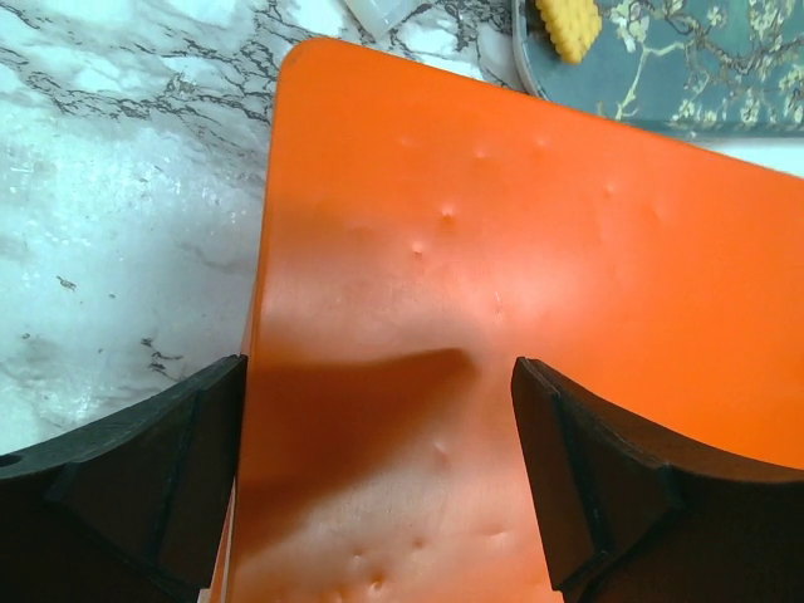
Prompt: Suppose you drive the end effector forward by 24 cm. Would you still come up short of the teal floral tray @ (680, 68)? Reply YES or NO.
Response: NO

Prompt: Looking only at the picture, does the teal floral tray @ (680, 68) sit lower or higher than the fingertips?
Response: Higher

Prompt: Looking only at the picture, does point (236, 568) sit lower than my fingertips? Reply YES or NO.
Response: YES

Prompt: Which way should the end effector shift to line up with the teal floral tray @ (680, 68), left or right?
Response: Right

